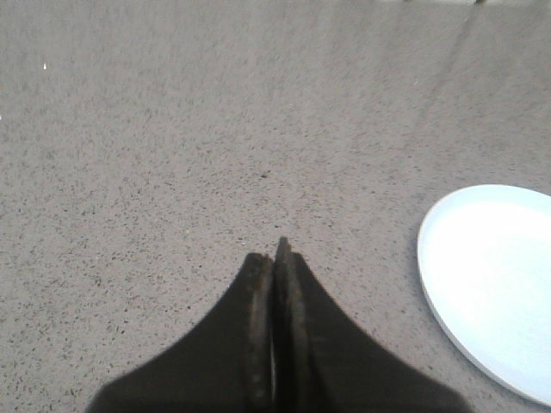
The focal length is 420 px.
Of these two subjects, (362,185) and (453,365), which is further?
(362,185)

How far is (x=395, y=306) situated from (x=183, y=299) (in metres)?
0.149

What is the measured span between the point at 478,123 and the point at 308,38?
0.229 meters

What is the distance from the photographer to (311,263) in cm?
31.8

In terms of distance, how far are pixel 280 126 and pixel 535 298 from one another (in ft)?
0.847

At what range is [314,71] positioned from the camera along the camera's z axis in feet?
1.613

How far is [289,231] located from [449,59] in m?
0.349

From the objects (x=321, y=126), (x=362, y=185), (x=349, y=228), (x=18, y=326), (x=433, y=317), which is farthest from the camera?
(x=321, y=126)

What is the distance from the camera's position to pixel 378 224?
349mm

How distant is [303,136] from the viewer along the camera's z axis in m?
0.414

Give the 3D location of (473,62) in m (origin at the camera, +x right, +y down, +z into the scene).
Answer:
(0.249, -0.158, 0.538)

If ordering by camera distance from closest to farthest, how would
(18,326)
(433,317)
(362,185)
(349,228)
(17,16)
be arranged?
(18,326), (433,317), (349,228), (362,185), (17,16)

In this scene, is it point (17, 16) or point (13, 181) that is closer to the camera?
point (13, 181)

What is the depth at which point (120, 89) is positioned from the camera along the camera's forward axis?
0.436 m

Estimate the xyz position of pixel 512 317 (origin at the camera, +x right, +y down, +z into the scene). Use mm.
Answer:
(168, 92, 303)

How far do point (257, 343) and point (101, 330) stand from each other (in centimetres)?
23.4

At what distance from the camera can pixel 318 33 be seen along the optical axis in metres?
0.550

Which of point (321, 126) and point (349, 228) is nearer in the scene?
point (349, 228)

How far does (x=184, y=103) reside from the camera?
0.430 metres

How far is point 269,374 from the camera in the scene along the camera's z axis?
7.0cm

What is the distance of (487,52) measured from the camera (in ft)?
1.825

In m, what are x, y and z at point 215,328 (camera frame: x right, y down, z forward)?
(-0.011, 0.026, 0.079)

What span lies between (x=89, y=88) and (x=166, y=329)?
0.900ft
